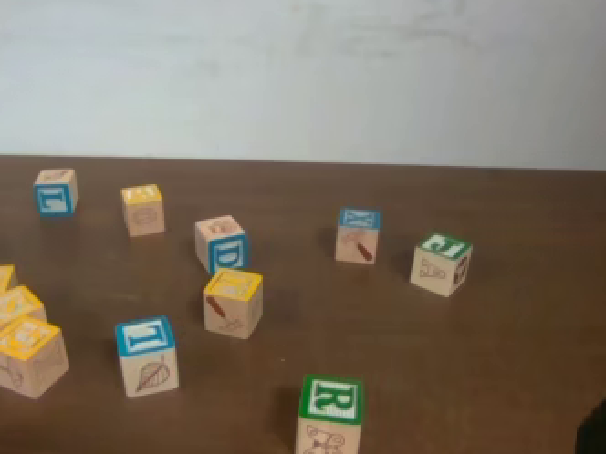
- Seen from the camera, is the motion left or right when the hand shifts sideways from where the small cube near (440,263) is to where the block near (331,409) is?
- Left.
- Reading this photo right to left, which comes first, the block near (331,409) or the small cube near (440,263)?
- The small cube.
